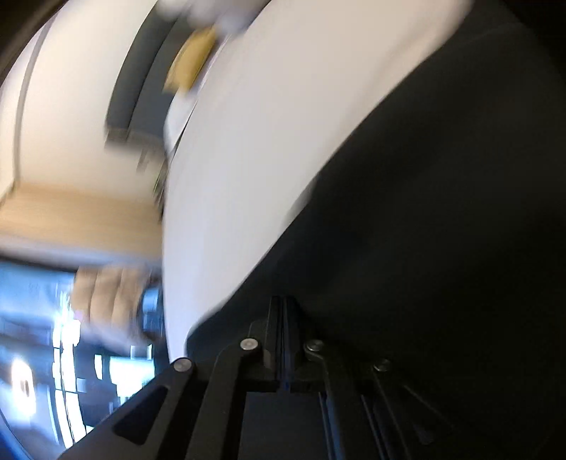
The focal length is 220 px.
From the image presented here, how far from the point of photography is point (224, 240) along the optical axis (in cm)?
24.5

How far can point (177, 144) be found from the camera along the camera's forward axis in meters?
1.083

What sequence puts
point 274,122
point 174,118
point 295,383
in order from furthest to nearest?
point 174,118 → point 274,122 → point 295,383

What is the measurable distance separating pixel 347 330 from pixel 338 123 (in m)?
0.126

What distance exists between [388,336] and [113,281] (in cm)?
135.8

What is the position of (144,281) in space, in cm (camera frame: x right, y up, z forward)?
(-81.9, -21.4, 106.7)

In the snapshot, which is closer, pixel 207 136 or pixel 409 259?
pixel 409 259

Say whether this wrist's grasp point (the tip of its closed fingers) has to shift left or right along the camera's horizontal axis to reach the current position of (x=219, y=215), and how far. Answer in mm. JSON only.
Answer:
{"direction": "left", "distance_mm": 85}

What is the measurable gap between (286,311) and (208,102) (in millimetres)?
684

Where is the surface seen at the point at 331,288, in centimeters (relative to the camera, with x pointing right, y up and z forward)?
(2.6, -2.4, 11.5)

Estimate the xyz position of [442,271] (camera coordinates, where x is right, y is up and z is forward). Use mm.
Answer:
(65, -11, 73)

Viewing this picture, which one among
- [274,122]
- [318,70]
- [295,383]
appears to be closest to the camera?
[295,383]

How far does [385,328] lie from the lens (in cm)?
8.9

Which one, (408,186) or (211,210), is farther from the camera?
(211,210)

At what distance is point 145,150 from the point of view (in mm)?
1480

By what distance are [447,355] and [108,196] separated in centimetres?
243.3

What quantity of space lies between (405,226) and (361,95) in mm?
90

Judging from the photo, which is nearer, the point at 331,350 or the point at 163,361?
the point at 331,350

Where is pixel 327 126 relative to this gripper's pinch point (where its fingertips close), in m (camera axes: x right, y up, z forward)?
(0.028, 0.118, 0.003)

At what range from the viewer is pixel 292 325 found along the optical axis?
0.316ft

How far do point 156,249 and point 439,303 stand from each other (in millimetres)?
1877

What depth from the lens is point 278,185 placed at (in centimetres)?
17.0

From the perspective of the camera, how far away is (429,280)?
0.077 metres

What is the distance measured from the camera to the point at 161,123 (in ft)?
4.382

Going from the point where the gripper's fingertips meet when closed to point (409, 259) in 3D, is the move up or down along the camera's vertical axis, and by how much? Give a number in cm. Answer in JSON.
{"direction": "up", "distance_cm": 3.0}

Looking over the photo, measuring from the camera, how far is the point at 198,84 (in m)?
0.872

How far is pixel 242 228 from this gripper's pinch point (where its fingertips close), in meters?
0.107
